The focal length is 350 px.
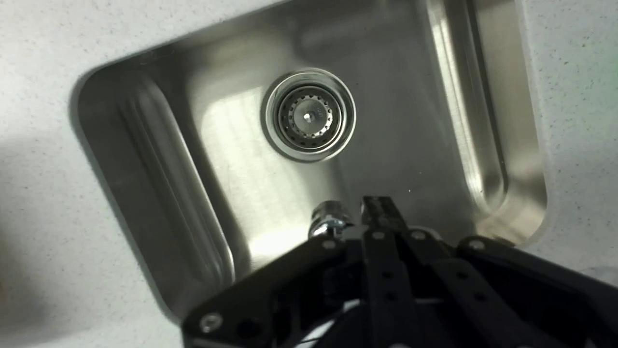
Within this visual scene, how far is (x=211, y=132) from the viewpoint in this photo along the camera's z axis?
463 mm

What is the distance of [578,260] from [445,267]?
0.309 m

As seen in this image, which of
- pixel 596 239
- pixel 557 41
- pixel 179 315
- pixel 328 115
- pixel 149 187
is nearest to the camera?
pixel 557 41

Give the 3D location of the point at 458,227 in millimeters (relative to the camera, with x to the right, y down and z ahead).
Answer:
(195, 69, 469)

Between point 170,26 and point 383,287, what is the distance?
0.909ft

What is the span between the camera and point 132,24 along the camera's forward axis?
285mm

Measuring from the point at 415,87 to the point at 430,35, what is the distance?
0.061 m

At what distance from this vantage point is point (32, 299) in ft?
1.161

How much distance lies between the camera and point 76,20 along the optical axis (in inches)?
11.26

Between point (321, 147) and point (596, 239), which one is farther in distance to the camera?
point (321, 147)

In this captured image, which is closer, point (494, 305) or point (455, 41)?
point (494, 305)

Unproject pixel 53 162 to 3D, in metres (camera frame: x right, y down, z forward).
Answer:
(-0.230, -0.012, 0.317)

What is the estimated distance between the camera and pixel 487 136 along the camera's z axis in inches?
16.52

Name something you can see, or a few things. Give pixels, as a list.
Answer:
- faucet (330,218)

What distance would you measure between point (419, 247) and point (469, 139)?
356 millimetres

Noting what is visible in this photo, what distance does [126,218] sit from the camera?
347 mm

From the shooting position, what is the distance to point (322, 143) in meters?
0.479

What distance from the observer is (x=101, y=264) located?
34.3cm
